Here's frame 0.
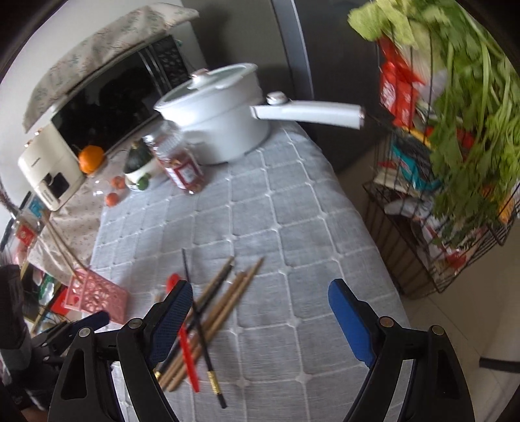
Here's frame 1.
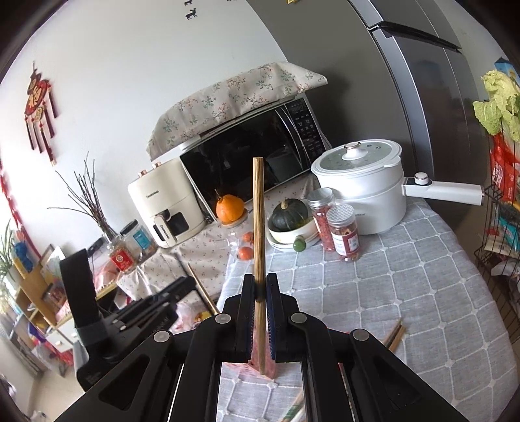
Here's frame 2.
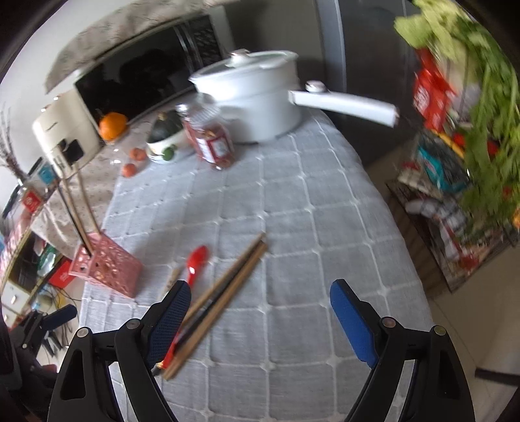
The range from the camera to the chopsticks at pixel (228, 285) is 0.247 metres.
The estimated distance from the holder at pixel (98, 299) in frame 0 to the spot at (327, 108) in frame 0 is 0.482 metres.
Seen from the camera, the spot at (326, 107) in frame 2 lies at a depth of 0.309 metres.
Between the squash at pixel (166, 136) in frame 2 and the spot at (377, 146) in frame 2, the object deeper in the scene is the spot at (377, 146) in frame 2.
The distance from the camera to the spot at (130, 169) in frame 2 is 0.451 metres.
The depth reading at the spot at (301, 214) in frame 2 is 0.287 metres.
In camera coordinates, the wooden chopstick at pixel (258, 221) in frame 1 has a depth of 0.126 metres.
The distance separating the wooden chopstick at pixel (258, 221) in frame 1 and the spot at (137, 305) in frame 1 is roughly 0.190 metres.
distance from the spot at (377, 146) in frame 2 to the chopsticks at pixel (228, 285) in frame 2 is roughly 0.755 metres
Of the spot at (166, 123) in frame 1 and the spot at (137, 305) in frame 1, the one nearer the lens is the spot at (137, 305) in frame 1.
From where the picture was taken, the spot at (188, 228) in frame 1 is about 0.690 metres away.
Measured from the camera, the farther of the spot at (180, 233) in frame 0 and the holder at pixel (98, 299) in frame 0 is the spot at (180, 233) in frame 0.
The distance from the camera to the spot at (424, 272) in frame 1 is 0.280 metres.
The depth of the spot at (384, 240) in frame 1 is 0.399 metres.
